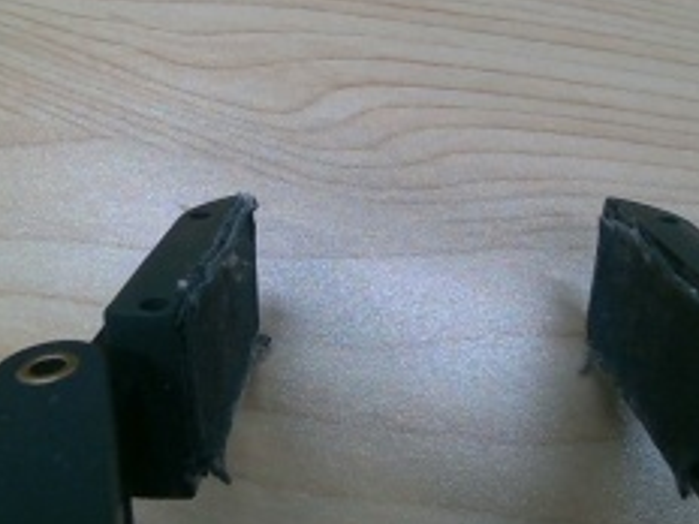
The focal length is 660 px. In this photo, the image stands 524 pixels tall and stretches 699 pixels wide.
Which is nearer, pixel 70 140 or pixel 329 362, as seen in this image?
pixel 329 362

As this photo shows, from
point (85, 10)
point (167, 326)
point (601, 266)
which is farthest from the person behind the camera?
point (85, 10)

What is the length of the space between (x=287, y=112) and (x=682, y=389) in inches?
3.38

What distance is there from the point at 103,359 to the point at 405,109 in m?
0.08

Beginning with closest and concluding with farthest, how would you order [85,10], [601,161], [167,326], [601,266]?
[167,326] < [601,266] < [601,161] < [85,10]

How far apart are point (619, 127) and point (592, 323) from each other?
4.3cm

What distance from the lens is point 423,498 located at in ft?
0.32

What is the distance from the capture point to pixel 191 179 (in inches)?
4.79

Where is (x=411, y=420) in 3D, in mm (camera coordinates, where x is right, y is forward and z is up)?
(10, 101, -24)

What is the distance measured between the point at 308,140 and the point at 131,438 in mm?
72

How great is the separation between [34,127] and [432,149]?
7.7cm

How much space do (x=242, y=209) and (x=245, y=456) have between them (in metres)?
0.04

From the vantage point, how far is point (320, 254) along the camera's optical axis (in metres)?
0.11

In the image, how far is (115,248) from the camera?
0.379 ft

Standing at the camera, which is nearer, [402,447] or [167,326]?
[167,326]

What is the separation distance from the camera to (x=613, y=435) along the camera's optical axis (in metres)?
0.10

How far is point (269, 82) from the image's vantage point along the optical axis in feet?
0.43

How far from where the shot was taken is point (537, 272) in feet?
0.37

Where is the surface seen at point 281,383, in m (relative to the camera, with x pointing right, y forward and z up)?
(-0.011, 0.104, -0.019)

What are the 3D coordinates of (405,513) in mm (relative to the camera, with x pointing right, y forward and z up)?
(8, 96, -36)

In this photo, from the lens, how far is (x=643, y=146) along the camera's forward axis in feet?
0.40

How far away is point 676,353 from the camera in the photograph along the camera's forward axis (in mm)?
74

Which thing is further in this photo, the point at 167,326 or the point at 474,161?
the point at 474,161
